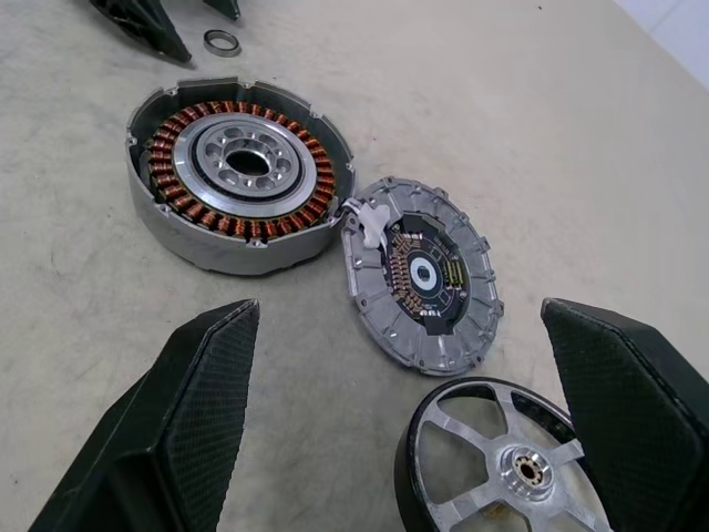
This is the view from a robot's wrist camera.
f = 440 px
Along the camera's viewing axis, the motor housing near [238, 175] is 16.8 centimetres out.
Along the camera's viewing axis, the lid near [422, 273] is 19.1 centimetres out.
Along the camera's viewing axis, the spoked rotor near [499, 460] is 14.8 centimetres out.
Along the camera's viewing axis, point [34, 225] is 15.3 centimetres out.
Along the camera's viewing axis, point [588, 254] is 26.2 centimetres out.
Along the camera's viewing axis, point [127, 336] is 14.3 centimetres out.
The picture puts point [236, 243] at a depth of 15.3 centimetres.
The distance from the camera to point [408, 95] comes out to 28.2 centimetres.
